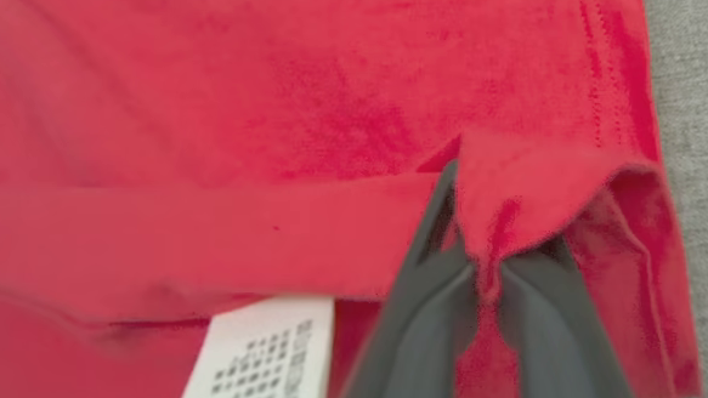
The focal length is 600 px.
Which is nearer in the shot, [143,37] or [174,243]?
[174,243]

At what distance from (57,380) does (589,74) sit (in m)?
0.16

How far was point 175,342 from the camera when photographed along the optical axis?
16.1 cm

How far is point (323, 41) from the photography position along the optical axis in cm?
17.5

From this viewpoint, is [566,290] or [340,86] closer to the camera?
[566,290]

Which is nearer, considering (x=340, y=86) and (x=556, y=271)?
(x=556, y=271)

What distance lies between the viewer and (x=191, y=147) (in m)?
0.18

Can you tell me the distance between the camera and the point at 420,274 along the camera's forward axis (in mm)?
82

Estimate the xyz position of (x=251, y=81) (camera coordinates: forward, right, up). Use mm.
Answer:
(184, -30, 35)

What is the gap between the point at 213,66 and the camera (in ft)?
0.63

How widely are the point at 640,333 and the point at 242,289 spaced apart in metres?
0.08

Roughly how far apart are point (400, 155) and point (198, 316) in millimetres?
60

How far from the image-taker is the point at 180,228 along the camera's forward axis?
15.8 cm

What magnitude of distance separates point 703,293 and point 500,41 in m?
0.08

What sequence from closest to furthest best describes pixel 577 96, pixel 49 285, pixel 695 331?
pixel 695 331
pixel 577 96
pixel 49 285

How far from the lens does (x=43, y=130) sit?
0.21 metres

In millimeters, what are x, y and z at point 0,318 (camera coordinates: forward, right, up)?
(197, -100, -34)

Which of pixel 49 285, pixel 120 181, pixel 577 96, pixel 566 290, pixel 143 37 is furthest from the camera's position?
pixel 143 37

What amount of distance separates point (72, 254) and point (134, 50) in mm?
75

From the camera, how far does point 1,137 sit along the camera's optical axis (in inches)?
8.87

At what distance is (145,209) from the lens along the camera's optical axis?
0.17 m

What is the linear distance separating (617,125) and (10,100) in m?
0.21

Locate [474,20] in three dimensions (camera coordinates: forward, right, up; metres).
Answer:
(0.159, 0.033, 0.049)
